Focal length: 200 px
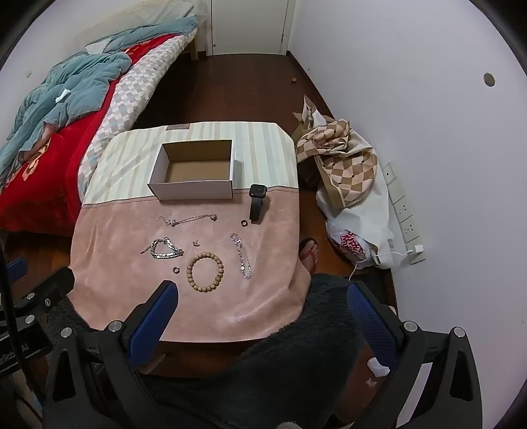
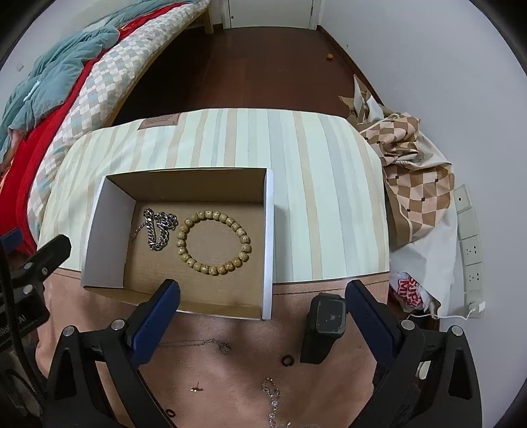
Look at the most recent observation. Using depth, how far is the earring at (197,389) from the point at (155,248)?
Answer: Just about 17.5 cm.
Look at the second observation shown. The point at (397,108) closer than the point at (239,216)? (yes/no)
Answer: No
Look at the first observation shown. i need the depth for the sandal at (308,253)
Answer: About 81.5 cm.
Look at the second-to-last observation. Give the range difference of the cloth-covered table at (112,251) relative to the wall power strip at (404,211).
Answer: About -32.1 cm.
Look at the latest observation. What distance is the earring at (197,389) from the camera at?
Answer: The camera is 16.5 cm from the earring at (197,389).
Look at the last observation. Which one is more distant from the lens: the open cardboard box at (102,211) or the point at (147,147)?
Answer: Looks like the point at (147,147).
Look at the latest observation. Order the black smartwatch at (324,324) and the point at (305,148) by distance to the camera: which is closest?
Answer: Looks like the black smartwatch at (324,324).
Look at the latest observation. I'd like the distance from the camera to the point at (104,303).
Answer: About 19.1 cm.
